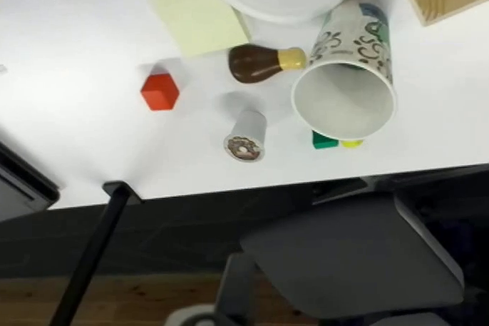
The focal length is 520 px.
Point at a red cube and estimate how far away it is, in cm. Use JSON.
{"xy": [160, 88], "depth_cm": 58.6}
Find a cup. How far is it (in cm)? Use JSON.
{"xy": [343, 94], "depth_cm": 47.9}
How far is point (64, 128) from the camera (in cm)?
72.9
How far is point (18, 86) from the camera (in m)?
0.68
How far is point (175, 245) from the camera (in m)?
2.27
